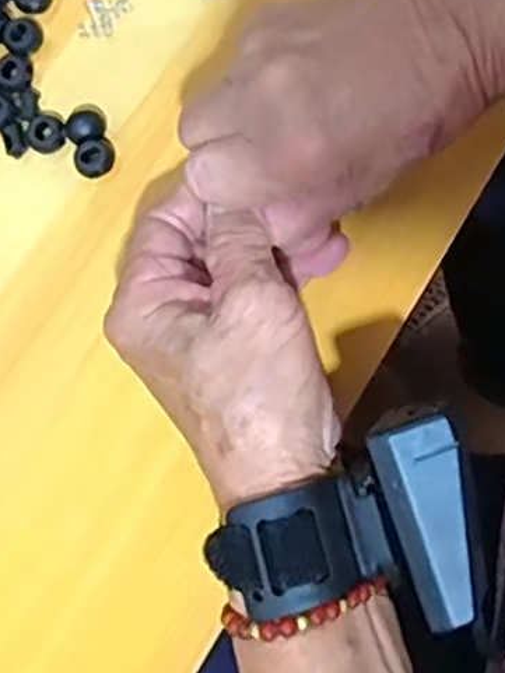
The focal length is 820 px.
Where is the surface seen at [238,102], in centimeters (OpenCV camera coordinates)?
(-0.5, -8.2, 28.0)

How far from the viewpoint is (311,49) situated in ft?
0.915

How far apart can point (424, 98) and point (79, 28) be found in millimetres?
189

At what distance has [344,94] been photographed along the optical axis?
27.4cm

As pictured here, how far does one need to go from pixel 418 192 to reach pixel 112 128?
14.7cm

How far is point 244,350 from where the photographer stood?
0.941 feet

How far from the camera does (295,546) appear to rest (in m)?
0.281

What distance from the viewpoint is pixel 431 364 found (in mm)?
810

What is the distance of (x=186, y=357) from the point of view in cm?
28.9

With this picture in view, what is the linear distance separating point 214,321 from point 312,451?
0.183 ft

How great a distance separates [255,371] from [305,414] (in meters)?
0.024

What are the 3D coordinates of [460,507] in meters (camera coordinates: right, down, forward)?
(0.071, 0.056, 0.288)

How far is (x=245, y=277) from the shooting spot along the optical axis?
0.293 meters

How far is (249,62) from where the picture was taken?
0.283m

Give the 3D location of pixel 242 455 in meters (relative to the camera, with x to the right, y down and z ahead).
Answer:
(-0.003, 0.038, 0.287)

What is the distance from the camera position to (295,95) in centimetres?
26.6
